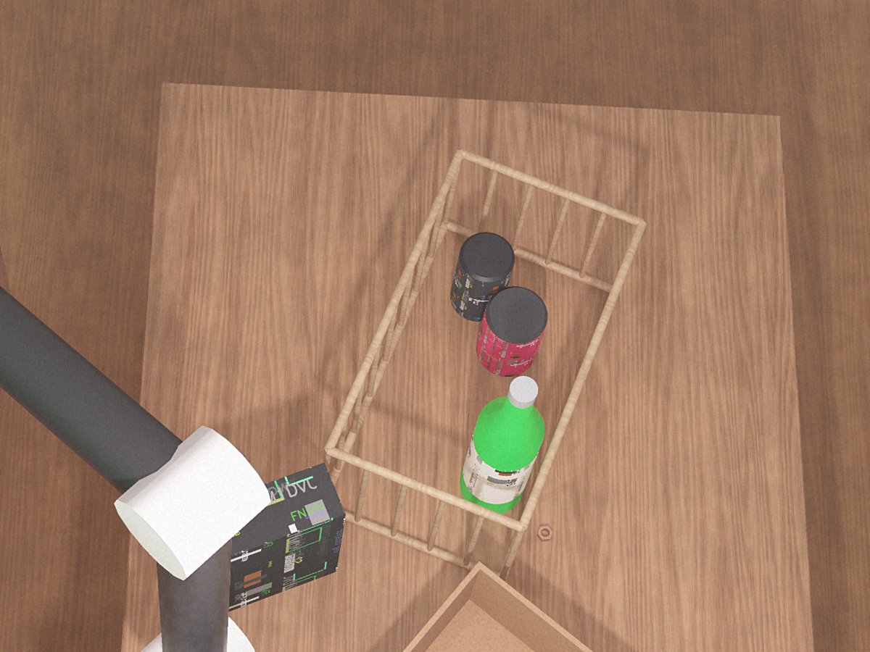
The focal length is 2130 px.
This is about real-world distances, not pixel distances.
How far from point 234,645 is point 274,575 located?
20.2 centimetres

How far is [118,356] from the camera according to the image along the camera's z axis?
10.803 ft

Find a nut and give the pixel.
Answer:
(543, 537)

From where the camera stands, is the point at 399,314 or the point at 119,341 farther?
the point at 119,341

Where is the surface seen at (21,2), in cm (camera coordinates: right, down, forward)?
(-68.5, -53.6, 353.1)

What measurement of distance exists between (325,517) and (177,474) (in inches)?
22.60

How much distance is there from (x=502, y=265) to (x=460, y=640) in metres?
0.44

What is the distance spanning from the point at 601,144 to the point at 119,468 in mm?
1148

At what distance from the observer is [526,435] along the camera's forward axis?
7.621 ft

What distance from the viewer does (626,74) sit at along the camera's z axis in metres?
3.58

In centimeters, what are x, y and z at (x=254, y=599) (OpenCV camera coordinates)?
(-20.6, 31.2, 243.3)

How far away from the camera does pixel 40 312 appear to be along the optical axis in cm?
331.1

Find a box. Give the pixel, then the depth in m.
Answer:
(288, 538), 2.274 m

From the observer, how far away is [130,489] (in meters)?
1.72

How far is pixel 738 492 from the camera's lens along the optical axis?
2552 mm

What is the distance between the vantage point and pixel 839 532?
10.769 ft

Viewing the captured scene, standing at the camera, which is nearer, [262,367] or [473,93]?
[262,367]

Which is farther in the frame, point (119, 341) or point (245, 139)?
point (119, 341)

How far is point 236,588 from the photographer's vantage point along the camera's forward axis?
2365 mm
